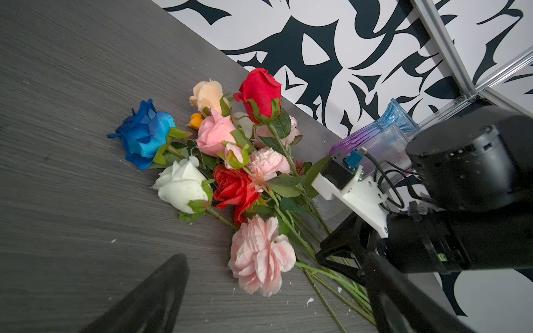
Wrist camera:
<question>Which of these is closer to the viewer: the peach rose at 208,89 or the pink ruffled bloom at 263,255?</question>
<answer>The pink ruffled bloom.</answer>
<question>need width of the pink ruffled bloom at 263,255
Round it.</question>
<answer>7 cm.</answer>
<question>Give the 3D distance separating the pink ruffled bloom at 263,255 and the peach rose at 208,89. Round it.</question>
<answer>21 cm.</answer>
